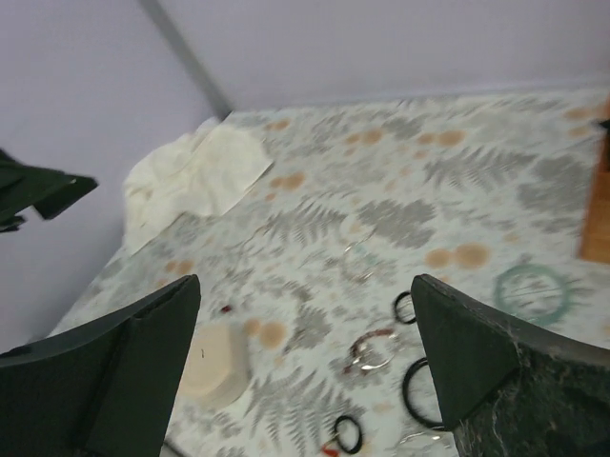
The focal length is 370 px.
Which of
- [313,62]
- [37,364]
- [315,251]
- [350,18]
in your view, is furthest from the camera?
[313,62]

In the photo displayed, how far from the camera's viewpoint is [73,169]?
79.6 cm

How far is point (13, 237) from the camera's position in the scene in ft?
2.393

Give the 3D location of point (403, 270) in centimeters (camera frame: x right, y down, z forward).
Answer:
(12.8, 5.1, 50.3)

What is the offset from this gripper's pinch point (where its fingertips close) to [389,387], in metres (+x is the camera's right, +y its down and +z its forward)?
(0.092, 0.156, 0.269)

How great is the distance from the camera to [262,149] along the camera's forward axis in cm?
79.6

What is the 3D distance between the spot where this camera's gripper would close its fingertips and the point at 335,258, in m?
0.418

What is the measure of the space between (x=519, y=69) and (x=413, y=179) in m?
0.266

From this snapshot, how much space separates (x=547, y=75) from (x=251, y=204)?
0.560 m

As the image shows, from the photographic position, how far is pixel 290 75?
86.6 cm

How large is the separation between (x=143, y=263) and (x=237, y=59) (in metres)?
0.530

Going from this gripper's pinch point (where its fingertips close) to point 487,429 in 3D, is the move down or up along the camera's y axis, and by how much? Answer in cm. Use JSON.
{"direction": "down", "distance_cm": 2.8}

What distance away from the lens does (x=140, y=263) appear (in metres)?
0.771

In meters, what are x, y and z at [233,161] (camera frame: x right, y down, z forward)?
(-0.164, -0.155, 0.810)

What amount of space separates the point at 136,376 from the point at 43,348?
0.026 m

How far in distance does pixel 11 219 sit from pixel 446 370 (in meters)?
0.433

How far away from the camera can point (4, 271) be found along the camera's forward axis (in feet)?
2.377

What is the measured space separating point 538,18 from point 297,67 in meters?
0.467

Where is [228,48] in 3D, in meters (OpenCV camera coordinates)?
(-0.191, -0.441, 0.883)

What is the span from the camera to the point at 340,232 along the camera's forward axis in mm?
593

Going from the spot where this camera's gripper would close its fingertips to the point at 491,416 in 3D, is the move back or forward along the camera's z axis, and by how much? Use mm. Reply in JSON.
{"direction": "back", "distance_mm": 64}

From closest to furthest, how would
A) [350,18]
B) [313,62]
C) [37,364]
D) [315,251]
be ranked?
[37,364]
[315,251]
[350,18]
[313,62]

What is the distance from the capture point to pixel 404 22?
642 mm

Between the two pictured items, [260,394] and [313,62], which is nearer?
[260,394]

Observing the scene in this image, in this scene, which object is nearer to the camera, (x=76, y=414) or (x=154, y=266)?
(x=76, y=414)

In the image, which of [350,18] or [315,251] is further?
[350,18]

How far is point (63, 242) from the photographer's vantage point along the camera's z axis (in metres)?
0.800
